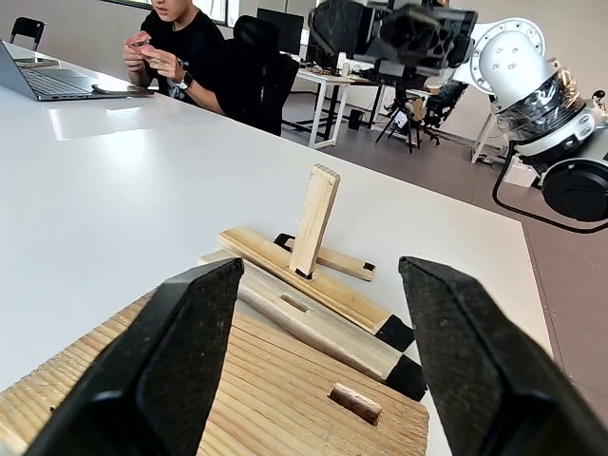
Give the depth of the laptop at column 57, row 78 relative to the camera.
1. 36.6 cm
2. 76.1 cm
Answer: 2. 76.1 cm
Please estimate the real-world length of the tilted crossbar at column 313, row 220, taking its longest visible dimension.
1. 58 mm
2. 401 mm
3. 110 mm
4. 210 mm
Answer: 3. 110 mm
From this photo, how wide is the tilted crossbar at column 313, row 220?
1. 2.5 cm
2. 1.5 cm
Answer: 1. 2.5 cm
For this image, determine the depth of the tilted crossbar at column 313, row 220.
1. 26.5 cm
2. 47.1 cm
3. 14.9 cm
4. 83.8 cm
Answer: 1. 26.5 cm
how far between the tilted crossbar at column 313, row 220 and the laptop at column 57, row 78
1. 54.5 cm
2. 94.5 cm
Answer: 2. 94.5 cm
